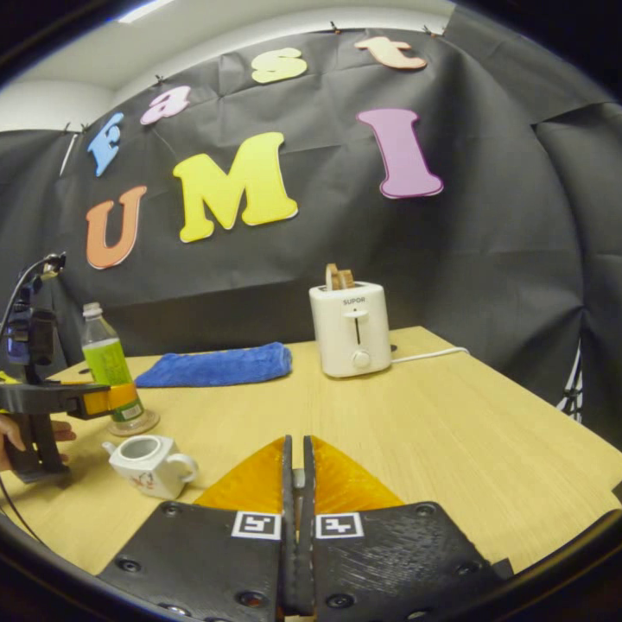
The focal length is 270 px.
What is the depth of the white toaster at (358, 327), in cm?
45.4
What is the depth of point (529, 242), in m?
0.477
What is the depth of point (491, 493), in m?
0.141
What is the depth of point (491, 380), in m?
0.338
